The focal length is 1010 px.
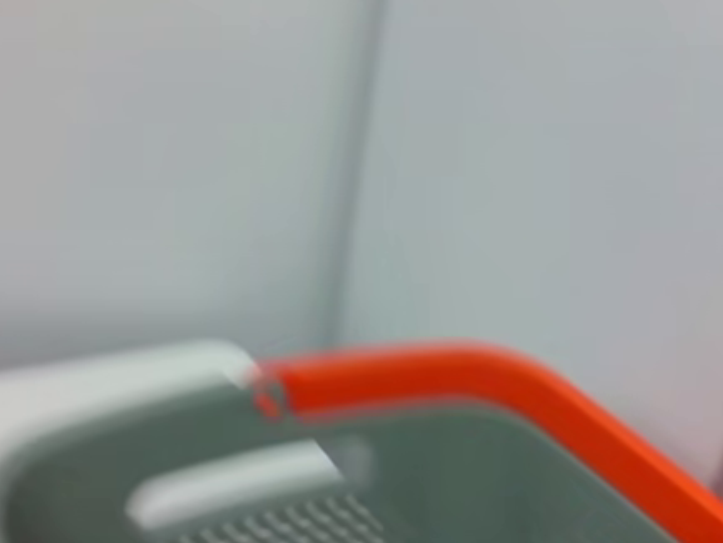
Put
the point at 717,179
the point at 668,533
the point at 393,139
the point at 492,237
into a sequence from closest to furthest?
the point at 668,533 → the point at 717,179 → the point at 492,237 → the point at 393,139

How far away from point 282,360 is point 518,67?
1.151 ft

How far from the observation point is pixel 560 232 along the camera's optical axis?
1.892 ft

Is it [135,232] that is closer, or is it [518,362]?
[518,362]

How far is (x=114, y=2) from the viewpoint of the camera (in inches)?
24.90

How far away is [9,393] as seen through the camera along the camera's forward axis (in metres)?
0.661

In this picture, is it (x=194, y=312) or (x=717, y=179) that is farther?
(x=194, y=312)

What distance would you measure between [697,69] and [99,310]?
1.489 feet

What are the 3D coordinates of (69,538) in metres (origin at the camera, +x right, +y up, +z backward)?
(-0.109, -0.100, -0.377)

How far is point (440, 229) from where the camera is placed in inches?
27.01

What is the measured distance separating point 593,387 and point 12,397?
1.215 feet

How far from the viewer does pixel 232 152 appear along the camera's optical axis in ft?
2.367

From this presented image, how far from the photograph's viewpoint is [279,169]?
0.744m

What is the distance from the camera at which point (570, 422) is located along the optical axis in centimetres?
43.8

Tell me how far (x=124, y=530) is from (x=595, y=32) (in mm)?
341

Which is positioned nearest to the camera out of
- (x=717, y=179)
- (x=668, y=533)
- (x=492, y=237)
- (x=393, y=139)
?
(x=668, y=533)

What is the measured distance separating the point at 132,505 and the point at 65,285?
14.21 inches

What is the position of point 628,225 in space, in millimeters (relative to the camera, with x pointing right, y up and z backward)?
(139, 24, -526)

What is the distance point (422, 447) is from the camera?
18.07 inches

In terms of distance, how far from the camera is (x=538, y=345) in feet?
1.986

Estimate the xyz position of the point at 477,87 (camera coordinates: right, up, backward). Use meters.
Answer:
(0.071, 0.114, -0.629)

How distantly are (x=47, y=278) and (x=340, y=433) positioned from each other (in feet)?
1.162

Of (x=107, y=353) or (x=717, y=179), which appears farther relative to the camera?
(x=107, y=353)
